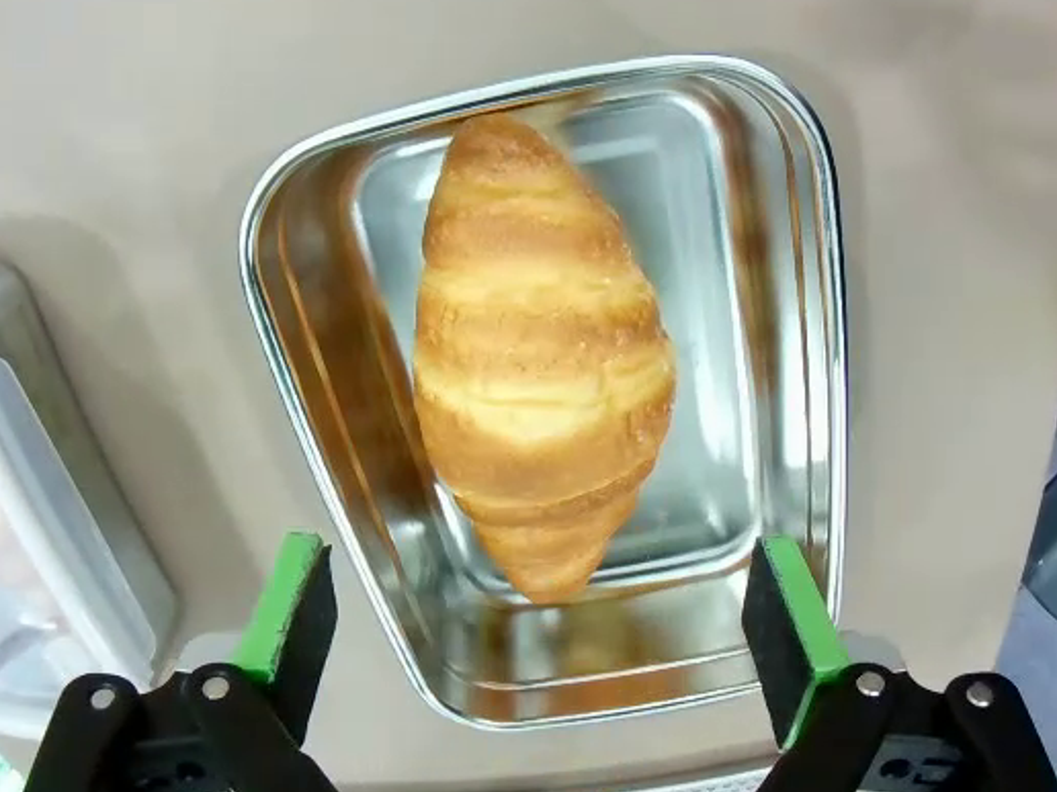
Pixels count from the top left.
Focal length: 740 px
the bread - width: 0.066 metres
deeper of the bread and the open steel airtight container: The open steel airtight container
